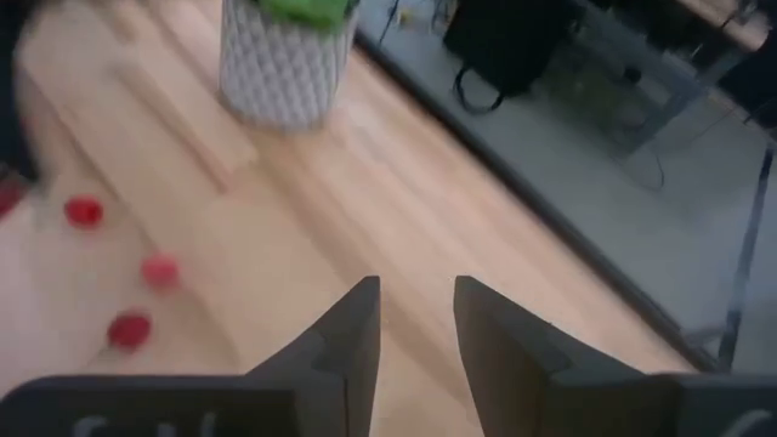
side-to-side offset of the red berry at (130, 325) from fingertips 7.3 inches left
wrist view, fingers at the red berry at (130, 325), up or down? Down
find the forward offset of the red berry at (130, 325) from the fingertips along the tool axis 5.1 inches
